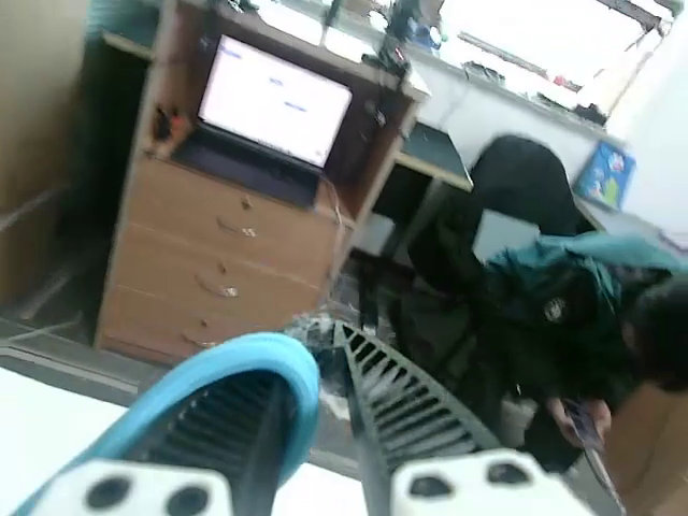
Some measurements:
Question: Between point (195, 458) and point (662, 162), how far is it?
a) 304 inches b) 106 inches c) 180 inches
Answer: b) 106 inches

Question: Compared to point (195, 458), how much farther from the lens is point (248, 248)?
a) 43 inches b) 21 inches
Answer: a) 43 inches

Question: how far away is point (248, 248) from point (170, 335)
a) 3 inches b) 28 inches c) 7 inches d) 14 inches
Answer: d) 14 inches

